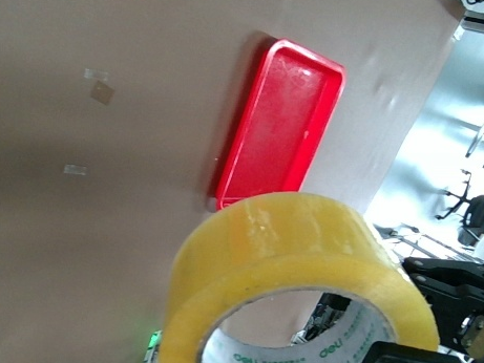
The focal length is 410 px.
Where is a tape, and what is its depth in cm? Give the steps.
Location: (274, 246)
Endpoints: (165, 325), (429, 309)
Size in pixels = √((429 − 165)² + (325 − 309)²) = 264 px
Physical size ≈ 13.3 cm
Distance from the camera = focal length × physical size / size in pixels = 410 × 13.3 / 264 = 20.7 cm
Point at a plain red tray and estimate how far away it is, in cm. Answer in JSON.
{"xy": [297, 86], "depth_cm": 79.7}
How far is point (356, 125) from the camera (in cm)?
105.5
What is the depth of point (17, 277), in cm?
59.9
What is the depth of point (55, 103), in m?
0.508
